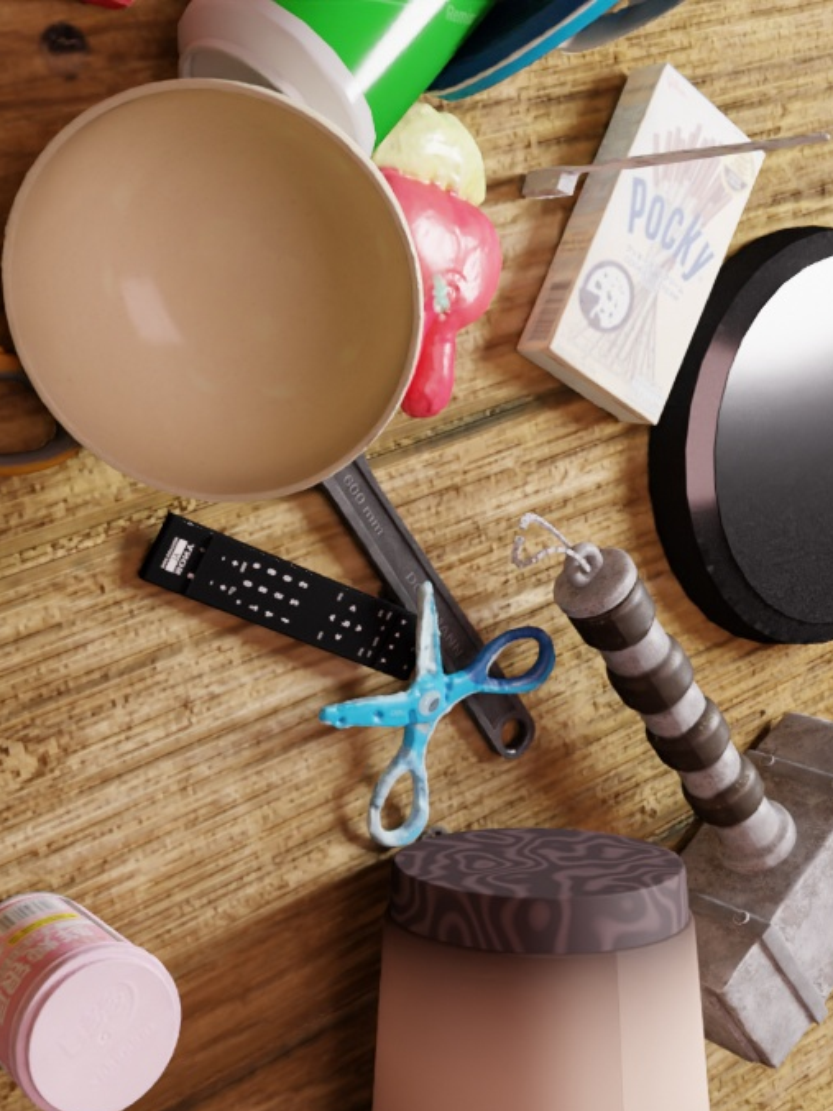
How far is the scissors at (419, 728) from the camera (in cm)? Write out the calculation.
Edges: (539, 628), (370, 837)
Actual size across the view ≈ 12.3 cm
Size in pixels = sqrt((539 - 370)^2 + (837 - 628)^2) = 269 px
Focal length ≈ 1510 px
Distance = focal length * actual size / size in pixels = 1510 * 12.3 / 269 = 69.0 cm
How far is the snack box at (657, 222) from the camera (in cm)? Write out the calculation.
Edges: (705, 96), (581, 396)
Actual size across the view ≈ 15.6 cm
Size in pixels = sqrt((705 - 581)^2 + (396 - 96)^2) = 325 px
Distance = focal length * actual size / size in pixels = 1510 * 15.6 / 325 = 72.5 cm
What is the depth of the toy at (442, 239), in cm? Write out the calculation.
Edges: (414, 104), (448, 402)
Actual size across the view ≈ 12.8 cm
Size in pixels = sqrt((448 - 414)^2 + (402 - 104)^2) = 300 px
Distance = focal length * actual size / size in pixels = 1510 * 12.8 / 300 = 64.4 cm
